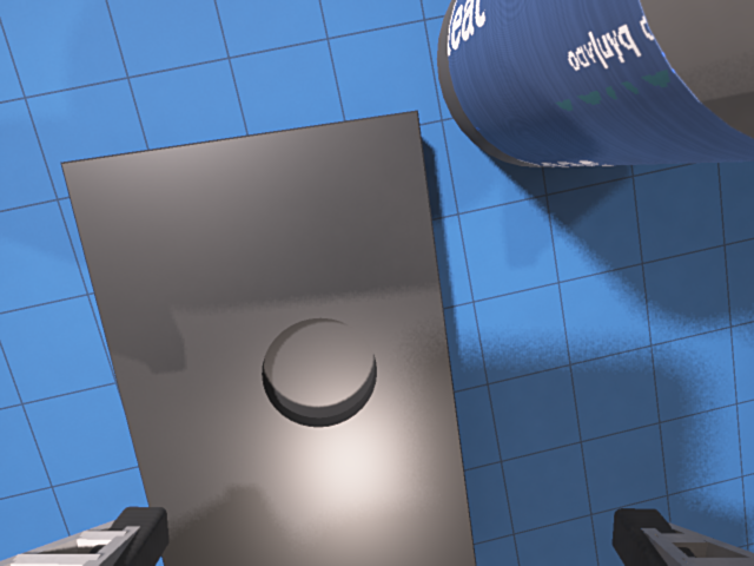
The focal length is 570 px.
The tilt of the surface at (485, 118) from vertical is 0 degrees.
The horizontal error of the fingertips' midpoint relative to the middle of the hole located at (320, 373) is 2.2 cm.
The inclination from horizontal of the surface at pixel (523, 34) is 90 degrees.
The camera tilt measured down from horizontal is 78 degrees.
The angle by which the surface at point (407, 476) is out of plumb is 90 degrees.
